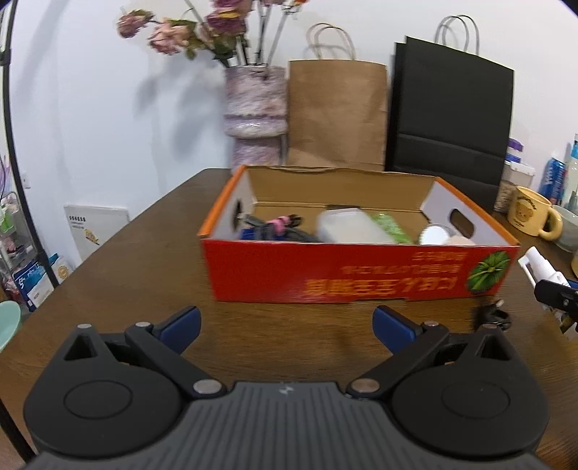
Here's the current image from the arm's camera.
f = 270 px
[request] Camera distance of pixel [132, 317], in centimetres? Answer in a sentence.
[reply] Pixel [132, 317] is at a depth of 23 cm.
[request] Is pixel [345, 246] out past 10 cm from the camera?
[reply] yes
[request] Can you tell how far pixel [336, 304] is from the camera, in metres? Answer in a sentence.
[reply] Pixel [336, 304] is at a depth of 0.25 m.
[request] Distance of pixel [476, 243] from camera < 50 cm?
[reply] yes
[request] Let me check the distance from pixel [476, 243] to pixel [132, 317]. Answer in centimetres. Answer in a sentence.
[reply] The Euclidean distance from pixel [476, 243] to pixel [132, 317] measures 42 cm.
